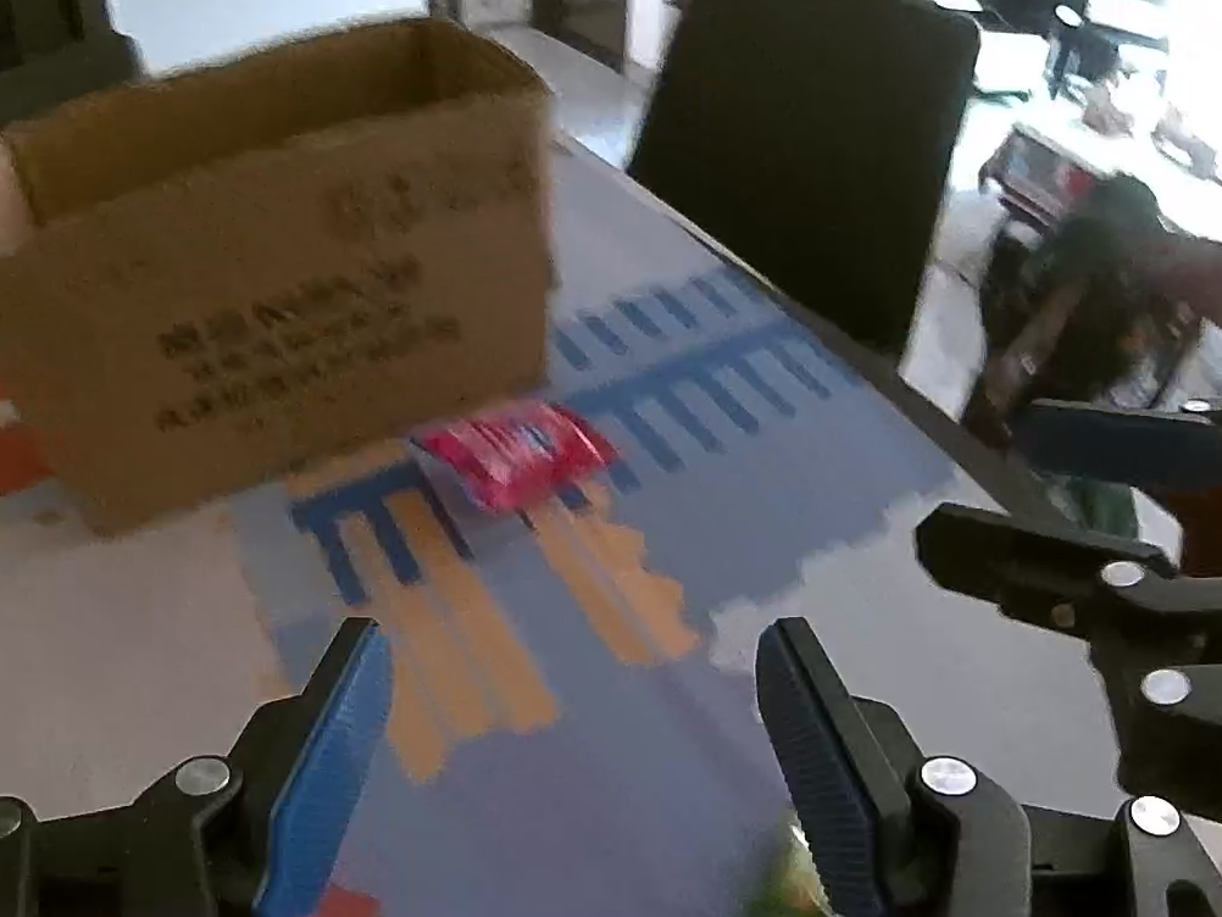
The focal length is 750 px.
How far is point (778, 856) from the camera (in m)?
0.211
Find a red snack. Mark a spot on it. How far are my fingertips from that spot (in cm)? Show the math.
Where the fingertips would meet: at (573, 636), depth ≈ 13.1 cm
Red snack: at (518, 455), depth ≈ 29.2 cm
Ahead = object depth - fingertip depth = 29.2 - 13.1 = 16.1 cm
Right of the fingertips ≈ -2.1 cm
Down from the fingertips ≈ -2.9 cm
Total distance = sqrt(ahead^2 + right^2 + down^2) = sqrt(16.1^2 + (-2.1)^2 + (-2.9)^2) = 16.5 cm
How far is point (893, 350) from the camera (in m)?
0.731
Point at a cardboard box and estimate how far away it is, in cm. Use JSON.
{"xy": [233, 273], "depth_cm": 24.0}
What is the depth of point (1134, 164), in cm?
155.9
